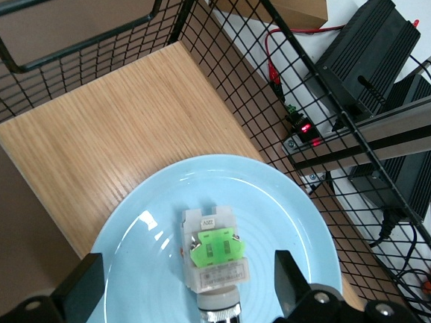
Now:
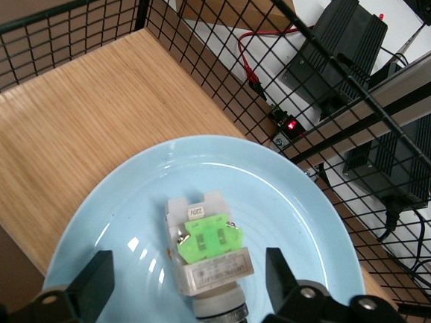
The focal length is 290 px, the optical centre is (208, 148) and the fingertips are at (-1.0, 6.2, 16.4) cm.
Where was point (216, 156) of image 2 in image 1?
[231, 171]
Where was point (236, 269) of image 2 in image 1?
[236, 275]
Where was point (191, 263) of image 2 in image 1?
[200, 267]
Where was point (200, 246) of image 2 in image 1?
[208, 253]
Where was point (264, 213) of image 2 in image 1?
[266, 225]
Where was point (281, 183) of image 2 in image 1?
[285, 199]
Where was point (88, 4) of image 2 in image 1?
[133, 27]
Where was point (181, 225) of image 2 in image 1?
[195, 233]
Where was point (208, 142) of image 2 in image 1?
[225, 160]
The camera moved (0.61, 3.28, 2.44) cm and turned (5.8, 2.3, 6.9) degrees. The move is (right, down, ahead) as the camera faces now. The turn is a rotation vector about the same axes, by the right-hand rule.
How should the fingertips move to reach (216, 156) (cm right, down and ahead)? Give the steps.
Match in image 1: (231, 171)
Lens distortion: small
Without the rotation = (231, 171) rotated by (-5.8, -2.3, -6.9) degrees = (224, 198)
Parallax in y = 198 - 156 = 42 px
Pixels from centre = 198 - 148 = 50 px
Depth = (focal length * move down - pixels from centre * move ahead) / parallax = (290 * 3.28 - 50 * 2.44) / 42 = (951.2 - 122) / 42 = 829.2 / 42 = 19.7 cm
Right of the camera = (x - centre x) * depth / focal length = (216 - 208) * 19.7 / 290 = 0.5 cm
Down from the camera = (y - centre y) * depth / focal length = (156 - 148) * 19.7 / 290 = 0.5 cm
From the fingertips = (right, down, depth) - fingertips = (0.5, 0.5, 19.7) - (-1.0, 6.2, 16.4) = (1.5, -5.7, 3.3) cm
Would the fingertips close on that exact spot? no
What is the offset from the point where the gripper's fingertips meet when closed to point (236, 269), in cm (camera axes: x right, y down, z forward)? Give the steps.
Match in image 1: (236, 275)
Lens distortion: small
Without the rotation = (236, 275) rotated by (-5.8, -2.3, -6.9) degrees = (243, 307)
Parallax in y = 307 - 269 = 38 px
Pixels from centre = 307 - 148 = 159 px
Depth = (focal length * move down - pixels from centre * move ahead) / parallax = (290 * 3.28 - 159 * 2.44) / 38 = (951.2 - 387.96) / 38 = 563.24 / 38 = 14.8 cm
Right of the camera = (x - centre x) * depth / focal length = (236 - 208) * 14.8 / 290 = 1.4 cm
Down from the camera = (y - centre y) * depth / focal length = (269 - 148) * 14.8 / 290 = 6.2 cm
From the fingertips = (right, down, depth) - fingertips = (1.4, 6.2, 14.8) - (-1.0, 6.2, 16.4) = (2.4, 0.0, -1.6) cm
Would the fingertips close on that exact spot? maybe
